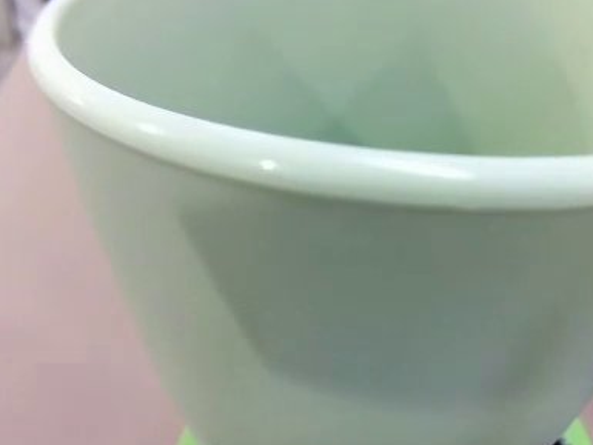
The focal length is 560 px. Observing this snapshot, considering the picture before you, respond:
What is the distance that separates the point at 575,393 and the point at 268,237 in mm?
47

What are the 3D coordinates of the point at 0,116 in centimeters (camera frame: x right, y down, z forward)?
(-22.0, -7.8, 37.3)

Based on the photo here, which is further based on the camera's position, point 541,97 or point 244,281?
point 541,97

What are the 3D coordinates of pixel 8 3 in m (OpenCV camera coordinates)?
(-1.494, -1.113, 2.480)

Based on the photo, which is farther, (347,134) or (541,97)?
(347,134)

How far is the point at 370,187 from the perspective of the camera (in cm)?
4.2

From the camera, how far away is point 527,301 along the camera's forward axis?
0.048m

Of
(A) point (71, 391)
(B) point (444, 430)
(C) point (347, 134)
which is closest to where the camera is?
(B) point (444, 430)

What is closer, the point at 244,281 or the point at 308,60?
the point at 244,281

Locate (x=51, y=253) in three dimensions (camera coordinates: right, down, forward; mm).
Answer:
(-120, 15, 257)

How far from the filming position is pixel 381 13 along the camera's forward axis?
0.105 m

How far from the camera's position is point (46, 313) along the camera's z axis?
22.7 cm

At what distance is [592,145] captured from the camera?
0.088 meters

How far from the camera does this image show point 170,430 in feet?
0.606

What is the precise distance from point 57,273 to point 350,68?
0.191 metres

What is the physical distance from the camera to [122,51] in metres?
0.083

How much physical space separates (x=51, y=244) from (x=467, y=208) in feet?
0.850

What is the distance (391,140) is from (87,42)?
2.68 inches

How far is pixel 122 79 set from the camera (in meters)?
0.084

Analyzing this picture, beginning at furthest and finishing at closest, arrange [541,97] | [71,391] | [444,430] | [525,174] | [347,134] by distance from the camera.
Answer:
[71,391] → [347,134] → [541,97] → [444,430] → [525,174]

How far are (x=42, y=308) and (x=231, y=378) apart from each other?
19.9 cm

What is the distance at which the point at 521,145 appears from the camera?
0.103 m

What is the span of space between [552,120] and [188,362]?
0.077 metres
